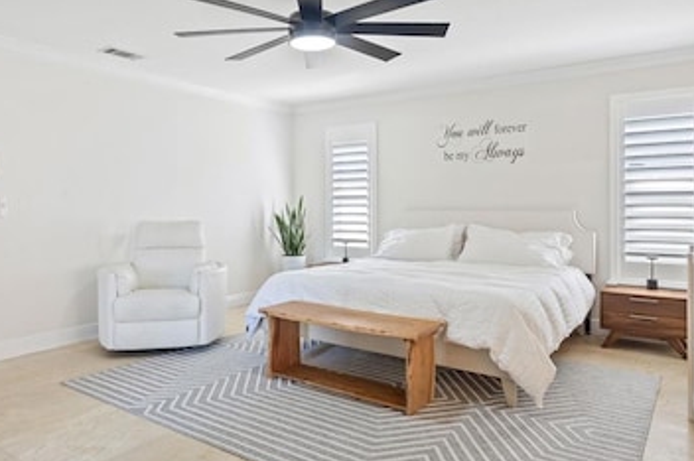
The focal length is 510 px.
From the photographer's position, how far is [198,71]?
491 cm

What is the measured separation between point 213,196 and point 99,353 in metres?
2.21

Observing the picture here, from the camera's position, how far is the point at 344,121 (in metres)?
6.42

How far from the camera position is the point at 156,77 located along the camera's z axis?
5028 mm

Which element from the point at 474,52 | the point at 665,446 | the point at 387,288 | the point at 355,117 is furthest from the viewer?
the point at 355,117

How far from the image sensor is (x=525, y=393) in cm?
333

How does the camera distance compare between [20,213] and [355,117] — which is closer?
[20,213]

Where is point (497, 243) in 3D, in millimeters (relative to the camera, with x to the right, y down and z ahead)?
(1346, 102, 4752)

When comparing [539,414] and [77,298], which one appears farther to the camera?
[77,298]

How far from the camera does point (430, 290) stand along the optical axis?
3426 millimetres

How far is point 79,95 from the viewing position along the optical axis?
4453 mm

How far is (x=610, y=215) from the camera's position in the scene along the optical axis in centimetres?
484

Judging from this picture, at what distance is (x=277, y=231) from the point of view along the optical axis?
264 inches

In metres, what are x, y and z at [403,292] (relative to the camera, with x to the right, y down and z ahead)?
(0.36, 0.41, 3.50)

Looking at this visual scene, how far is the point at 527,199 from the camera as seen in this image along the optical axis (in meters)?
5.25

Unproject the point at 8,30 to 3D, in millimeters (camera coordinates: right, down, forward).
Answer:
(-2572, -1522, 3694)

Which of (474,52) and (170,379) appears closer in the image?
(170,379)

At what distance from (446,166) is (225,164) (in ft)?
8.27

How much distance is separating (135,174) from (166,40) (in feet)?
5.01

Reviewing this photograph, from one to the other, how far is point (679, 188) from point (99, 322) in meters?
5.04

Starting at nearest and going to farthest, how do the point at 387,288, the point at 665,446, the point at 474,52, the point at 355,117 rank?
1. the point at 665,446
2. the point at 387,288
3. the point at 474,52
4. the point at 355,117

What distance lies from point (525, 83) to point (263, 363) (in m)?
3.70

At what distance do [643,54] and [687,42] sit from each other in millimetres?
350
